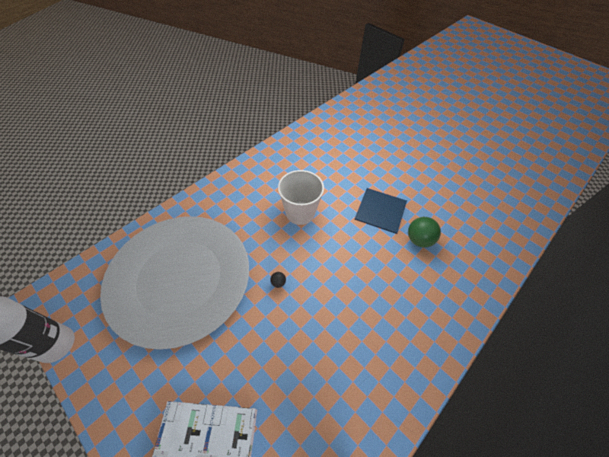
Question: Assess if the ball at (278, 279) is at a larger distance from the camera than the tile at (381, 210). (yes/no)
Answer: No

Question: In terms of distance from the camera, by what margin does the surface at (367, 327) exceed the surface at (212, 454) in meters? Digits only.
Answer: 0.129

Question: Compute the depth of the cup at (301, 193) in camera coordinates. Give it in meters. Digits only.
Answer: 0.688

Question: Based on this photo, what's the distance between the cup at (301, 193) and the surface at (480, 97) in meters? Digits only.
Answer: 0.683

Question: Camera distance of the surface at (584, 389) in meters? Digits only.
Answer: 0.506

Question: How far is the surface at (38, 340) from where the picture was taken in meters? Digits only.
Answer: 0.460

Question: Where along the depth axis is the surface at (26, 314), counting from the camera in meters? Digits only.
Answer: 0.439

